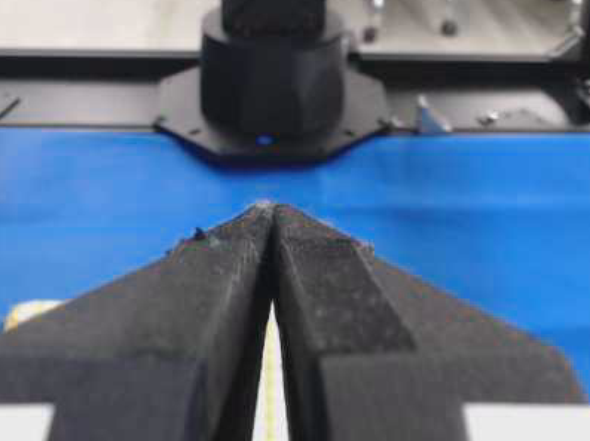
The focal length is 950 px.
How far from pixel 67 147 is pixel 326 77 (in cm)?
22.1

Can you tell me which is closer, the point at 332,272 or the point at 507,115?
the point at 332,272

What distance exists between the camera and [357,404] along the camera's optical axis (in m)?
0.07

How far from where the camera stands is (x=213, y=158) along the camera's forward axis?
29.49 inches

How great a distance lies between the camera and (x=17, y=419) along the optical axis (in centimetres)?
7.1

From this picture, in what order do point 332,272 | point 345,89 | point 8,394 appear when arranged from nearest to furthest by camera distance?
point 8,394
point 332,272
point 345,89

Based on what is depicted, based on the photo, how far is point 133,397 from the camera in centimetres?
7.4

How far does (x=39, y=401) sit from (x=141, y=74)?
84.8 cm

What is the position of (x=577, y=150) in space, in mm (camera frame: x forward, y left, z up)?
(779, -231, 57)

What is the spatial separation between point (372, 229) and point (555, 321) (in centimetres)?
14.6

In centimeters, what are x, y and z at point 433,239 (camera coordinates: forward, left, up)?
(67.0, -9.7, -1.3)

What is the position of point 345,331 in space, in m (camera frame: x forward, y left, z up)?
(0.089, -0.005, -0.010)

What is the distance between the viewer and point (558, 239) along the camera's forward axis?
67.1 cm

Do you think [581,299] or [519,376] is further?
[581,299]

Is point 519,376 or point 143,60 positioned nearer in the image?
point 519,376

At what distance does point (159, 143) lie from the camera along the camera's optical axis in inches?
30.80

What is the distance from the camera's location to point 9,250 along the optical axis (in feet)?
2.14

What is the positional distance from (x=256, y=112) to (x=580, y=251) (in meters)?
0.27

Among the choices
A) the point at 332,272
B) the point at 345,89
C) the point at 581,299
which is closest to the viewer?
the point at 332,272

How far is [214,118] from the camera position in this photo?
77.4 centimetres

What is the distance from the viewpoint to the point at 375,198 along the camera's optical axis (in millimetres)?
715

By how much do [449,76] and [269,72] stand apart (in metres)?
0.26

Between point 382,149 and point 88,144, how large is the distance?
0.24 metres
